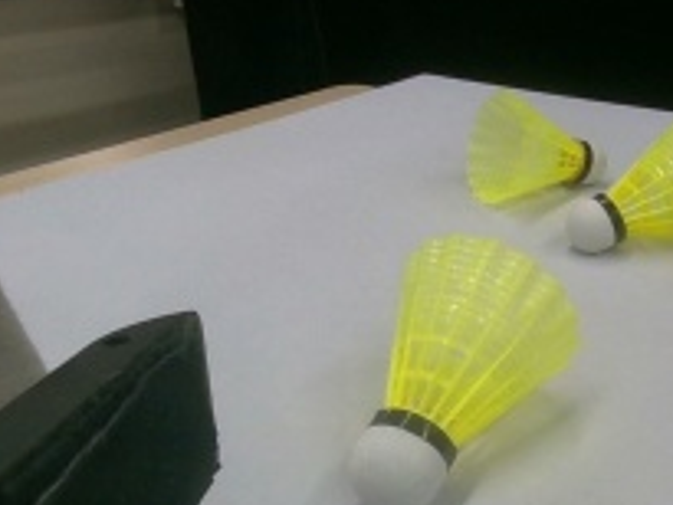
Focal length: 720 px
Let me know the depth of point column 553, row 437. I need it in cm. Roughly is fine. Approx. 22 centimeters
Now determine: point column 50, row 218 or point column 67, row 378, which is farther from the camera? Point column 50, row 218
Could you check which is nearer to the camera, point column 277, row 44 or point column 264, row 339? Point column 264, row 339
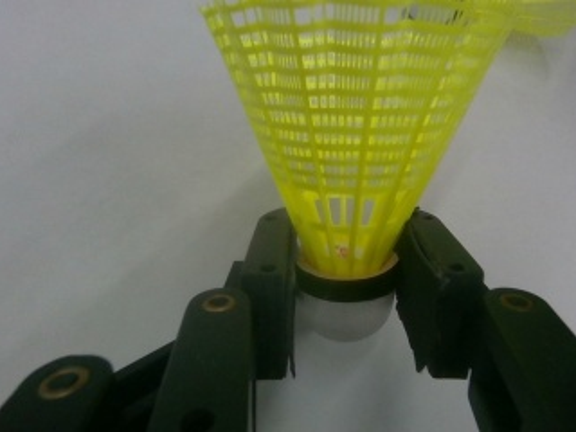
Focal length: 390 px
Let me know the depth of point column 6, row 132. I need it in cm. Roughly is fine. Approx. 13 centimeters
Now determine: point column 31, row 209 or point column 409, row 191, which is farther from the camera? Point column 31, row 209
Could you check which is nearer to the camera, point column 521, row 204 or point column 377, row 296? Point column 377, row 296
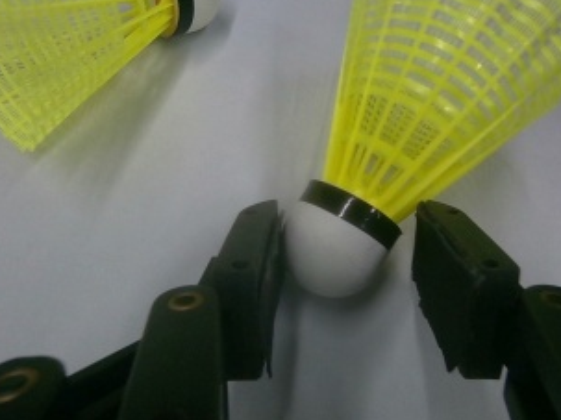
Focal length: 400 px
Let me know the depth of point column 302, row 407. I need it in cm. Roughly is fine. Approx. 10 centimeters
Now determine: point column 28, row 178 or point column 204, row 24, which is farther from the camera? Point column 204, row 24
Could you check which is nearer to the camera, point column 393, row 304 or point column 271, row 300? Point column 271, row 300
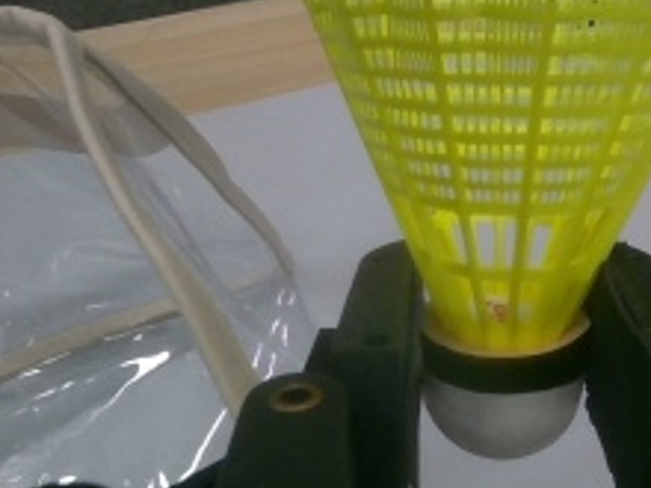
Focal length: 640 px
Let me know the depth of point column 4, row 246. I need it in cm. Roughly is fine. Approx. 32 centimeters
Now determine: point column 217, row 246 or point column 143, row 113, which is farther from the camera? Point column 217, row 246
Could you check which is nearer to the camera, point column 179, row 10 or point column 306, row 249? Point column 306, row 249
